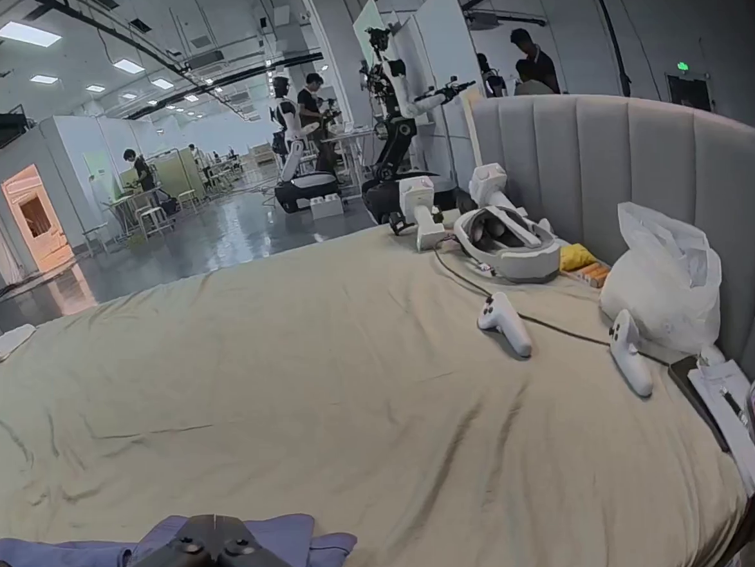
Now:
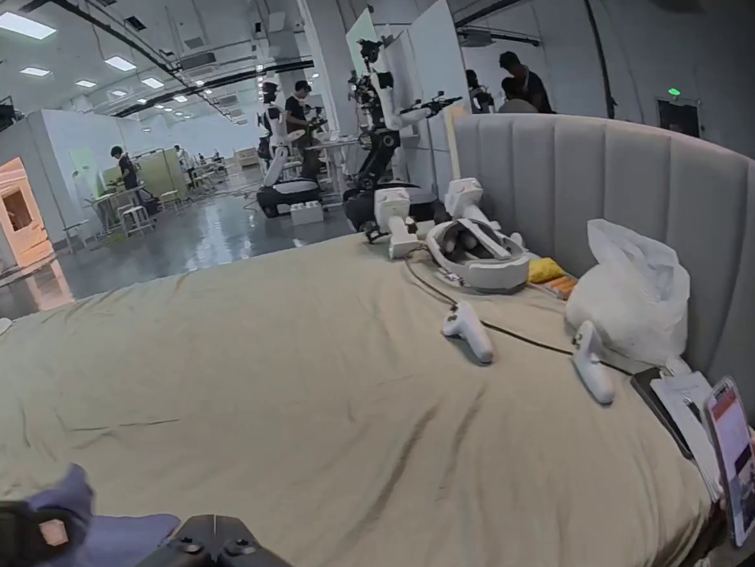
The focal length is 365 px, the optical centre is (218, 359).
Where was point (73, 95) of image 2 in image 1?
[84, 100]
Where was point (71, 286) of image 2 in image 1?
[93, 289]
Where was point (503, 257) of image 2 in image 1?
[534, 245]
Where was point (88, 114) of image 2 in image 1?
[100, 118]
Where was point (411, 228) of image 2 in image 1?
[437, 217]
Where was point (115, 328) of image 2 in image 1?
[141, 332]
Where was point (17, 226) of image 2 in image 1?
[36, 232]
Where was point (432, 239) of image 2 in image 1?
[460, 228]
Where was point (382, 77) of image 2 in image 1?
[394, 65]
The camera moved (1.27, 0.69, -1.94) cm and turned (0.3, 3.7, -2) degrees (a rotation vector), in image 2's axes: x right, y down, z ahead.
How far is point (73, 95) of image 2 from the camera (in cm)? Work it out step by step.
Same point in image 1: (84, 100)
Lens distortion: too large to triangulate
Estimated depth ≈ 577.4 cm
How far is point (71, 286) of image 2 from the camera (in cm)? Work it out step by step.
Same point in image 1: (93, 289)
Lens distortion: too large to triangulate
Estimated depth ≈ 408.3 cm
